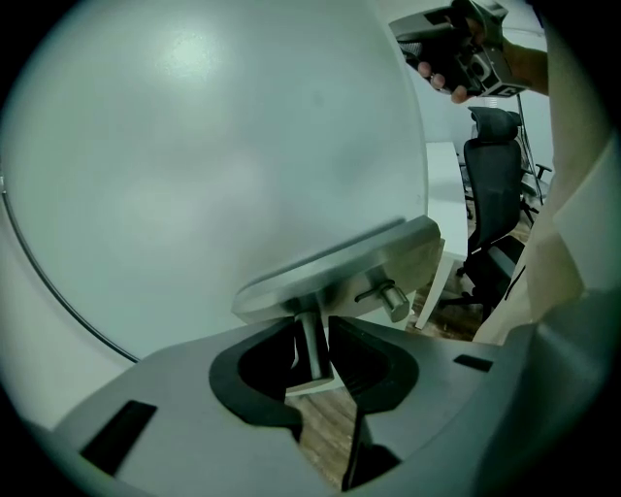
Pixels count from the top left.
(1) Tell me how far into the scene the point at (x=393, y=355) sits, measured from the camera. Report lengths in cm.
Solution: 4.9 cm
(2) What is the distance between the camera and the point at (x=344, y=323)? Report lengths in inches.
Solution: 3.2 in
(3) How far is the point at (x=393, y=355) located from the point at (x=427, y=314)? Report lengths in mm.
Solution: 918 mm
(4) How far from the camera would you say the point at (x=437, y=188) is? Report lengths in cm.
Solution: 58.5 cm
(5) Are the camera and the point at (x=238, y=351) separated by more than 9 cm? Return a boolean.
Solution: false
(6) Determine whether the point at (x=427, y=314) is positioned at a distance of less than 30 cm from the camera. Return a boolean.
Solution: false
